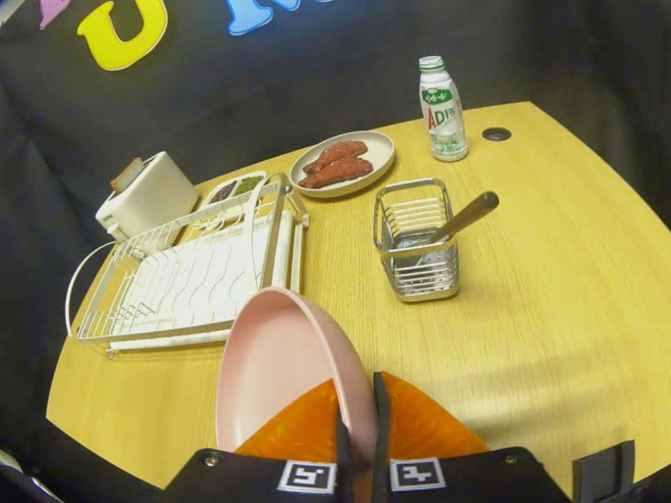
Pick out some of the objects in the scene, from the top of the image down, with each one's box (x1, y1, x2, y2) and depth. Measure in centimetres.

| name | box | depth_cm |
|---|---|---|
| plastic bottle | [419, 56, 468, 162] | 40.8 |
| white plate | [288, 130, 395, 198] | 57.2 |
| reddish-brown food | [304, 140, 368, 175] | 59.5 |
| white toaster | [95, 151, 199, 245] | 56.8 |
| reddish-brown food | [300, 157, 373, 188] | 54.3 |
| white dish rack | [65, 174, 309, 358] | 47.3 |
| metal wire basket | [373, 177, 459, 302] | 37.8 |

